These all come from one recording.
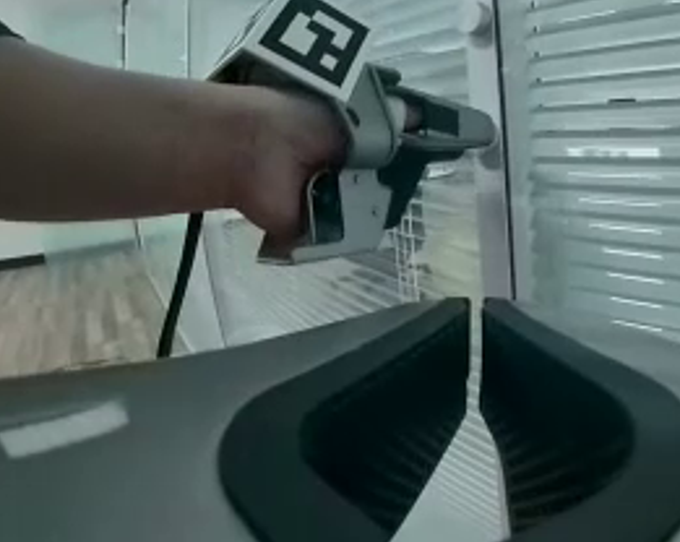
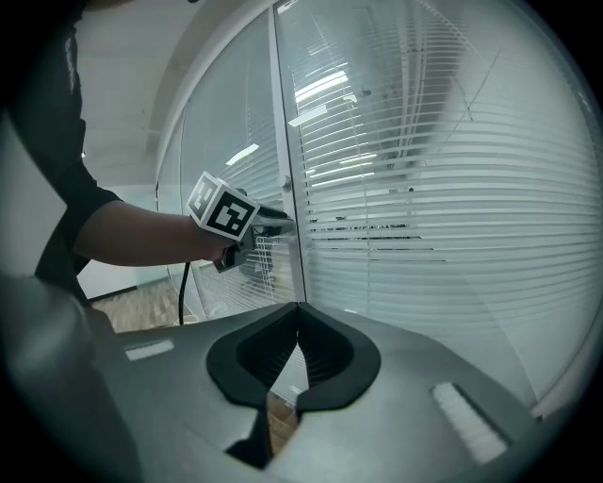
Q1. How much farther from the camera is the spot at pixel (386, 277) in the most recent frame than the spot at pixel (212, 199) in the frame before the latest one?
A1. 3.3 cm

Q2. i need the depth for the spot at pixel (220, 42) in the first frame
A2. About 67.7 cm

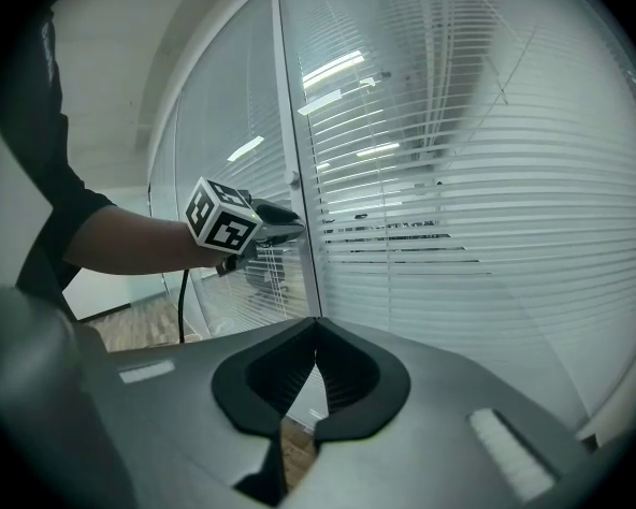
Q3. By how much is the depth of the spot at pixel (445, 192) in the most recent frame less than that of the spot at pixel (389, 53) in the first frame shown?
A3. 13.6 cm

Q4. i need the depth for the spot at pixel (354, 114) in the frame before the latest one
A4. About 22.3 cm

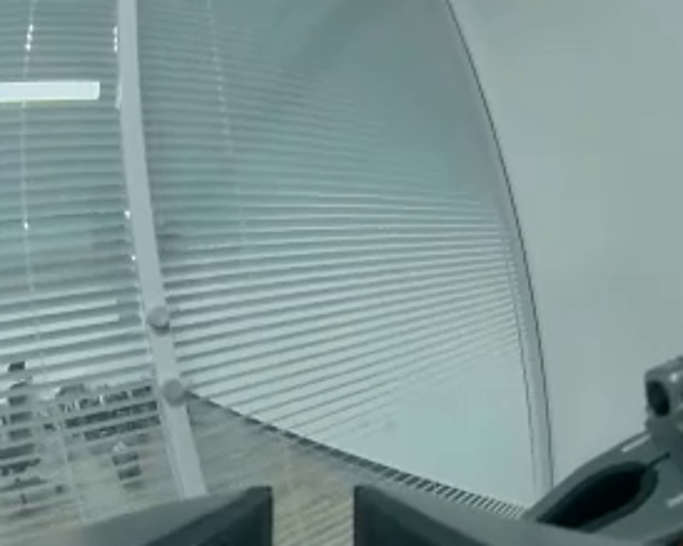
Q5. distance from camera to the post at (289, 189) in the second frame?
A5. About 32.3 cm

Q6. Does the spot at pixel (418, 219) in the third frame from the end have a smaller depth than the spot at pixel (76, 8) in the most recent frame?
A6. Yes

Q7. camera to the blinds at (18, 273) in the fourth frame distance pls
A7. About 33.1 cm

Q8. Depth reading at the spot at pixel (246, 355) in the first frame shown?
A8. About 8.9 cm

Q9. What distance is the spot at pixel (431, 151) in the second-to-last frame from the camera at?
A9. About 20.0 cm

